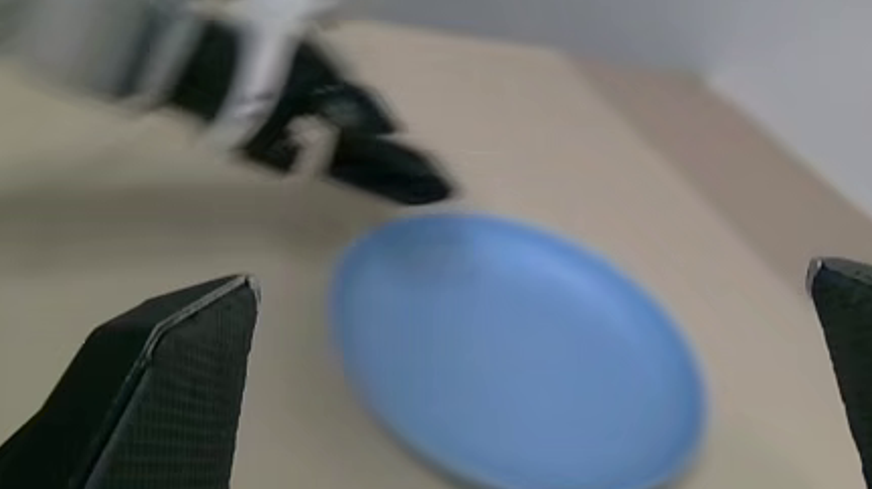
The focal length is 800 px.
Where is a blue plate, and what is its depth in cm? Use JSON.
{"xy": [516, 306], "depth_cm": 43.4}
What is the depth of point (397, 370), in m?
0.364
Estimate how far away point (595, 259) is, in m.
0.487
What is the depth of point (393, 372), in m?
0.361
